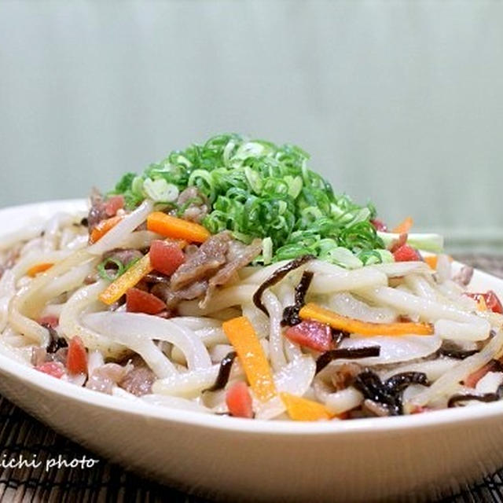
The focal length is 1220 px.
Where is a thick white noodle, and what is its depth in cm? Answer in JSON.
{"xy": [416, 305], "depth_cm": 41.7}
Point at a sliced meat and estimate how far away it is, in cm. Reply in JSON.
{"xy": [233, 265], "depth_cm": 41.8}
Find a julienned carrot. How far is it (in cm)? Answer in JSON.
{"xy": [363, 326], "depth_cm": 39.6}
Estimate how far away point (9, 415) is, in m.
0.445
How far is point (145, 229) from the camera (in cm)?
45.4
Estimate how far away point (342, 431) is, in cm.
33.1
